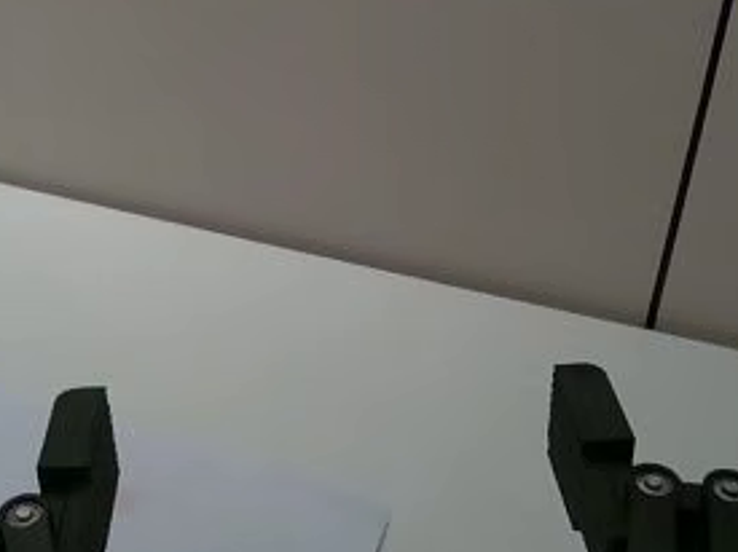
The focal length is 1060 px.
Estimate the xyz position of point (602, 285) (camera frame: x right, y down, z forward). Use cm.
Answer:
(11.8, 0.3, 55.1)

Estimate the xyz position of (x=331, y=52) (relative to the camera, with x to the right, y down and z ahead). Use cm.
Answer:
(-1.9, -11.3, 52.2)

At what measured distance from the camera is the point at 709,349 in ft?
1.759

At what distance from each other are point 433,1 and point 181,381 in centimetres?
21.3

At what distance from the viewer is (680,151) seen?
505 millimetres

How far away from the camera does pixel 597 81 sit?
0.498m

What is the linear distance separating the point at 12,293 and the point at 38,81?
0.132m

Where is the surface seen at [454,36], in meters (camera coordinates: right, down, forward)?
(0.041, -0.116, 0.503)

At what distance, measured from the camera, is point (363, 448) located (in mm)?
455

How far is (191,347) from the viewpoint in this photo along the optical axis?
1.626ft

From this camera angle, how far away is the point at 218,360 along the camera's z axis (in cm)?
49.1

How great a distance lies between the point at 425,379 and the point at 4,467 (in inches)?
7.40

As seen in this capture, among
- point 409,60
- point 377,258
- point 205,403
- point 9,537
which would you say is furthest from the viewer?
point 377,258

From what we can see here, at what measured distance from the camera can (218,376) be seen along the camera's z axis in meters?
0.482

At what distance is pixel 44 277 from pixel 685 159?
31.9 cm

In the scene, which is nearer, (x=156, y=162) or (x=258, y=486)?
(x=258, y=486)

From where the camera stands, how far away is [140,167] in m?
0.584

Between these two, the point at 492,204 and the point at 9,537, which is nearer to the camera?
the point at 9,537

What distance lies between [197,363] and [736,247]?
263 millimetres

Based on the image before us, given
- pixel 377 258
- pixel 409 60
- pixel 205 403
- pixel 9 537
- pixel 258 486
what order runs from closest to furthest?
1. pixel 9 537
2. pixel 258 486
3. pixel 205 403
4. pixel 409 60
5. pixel 377 258

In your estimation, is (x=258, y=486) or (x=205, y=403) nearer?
(x=258, y=486)

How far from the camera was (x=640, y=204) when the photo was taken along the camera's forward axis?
524 millimetres

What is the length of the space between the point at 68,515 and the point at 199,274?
39.6 centimetres
